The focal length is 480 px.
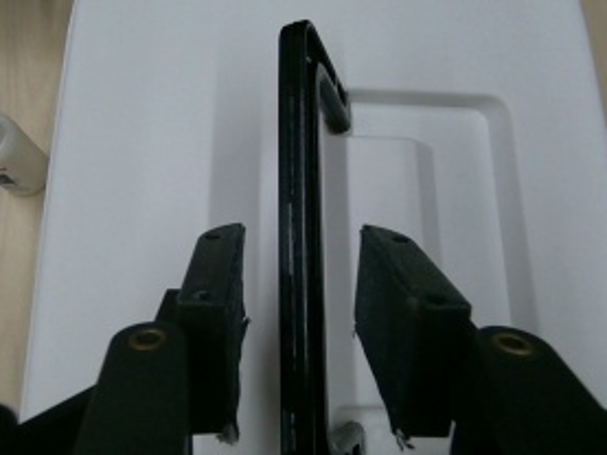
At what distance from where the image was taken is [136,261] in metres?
0.133

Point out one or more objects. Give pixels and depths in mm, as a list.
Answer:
- black bar handle [296, 184]: 97 mm

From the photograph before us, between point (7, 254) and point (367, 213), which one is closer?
point (367, 213)

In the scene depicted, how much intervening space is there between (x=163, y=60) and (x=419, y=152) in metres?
0.091

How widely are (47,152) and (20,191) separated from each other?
0.031 meters

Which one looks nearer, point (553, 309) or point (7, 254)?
point (553, 309)

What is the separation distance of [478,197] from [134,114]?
116 millimetres

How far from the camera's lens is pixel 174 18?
163 millimetres

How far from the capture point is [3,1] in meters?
0.300

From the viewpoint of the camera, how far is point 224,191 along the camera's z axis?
147mm

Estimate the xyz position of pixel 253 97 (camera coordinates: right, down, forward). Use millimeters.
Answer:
(-17, -44, 158)

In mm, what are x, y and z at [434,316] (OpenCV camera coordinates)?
(19, 13, 71)

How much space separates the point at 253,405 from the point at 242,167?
7.3cm

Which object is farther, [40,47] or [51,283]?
[40,47]

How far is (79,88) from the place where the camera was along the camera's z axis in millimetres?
152

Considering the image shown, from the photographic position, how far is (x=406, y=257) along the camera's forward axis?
0.086m

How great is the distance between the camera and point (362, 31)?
0.561 ft

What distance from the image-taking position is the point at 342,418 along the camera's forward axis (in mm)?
131
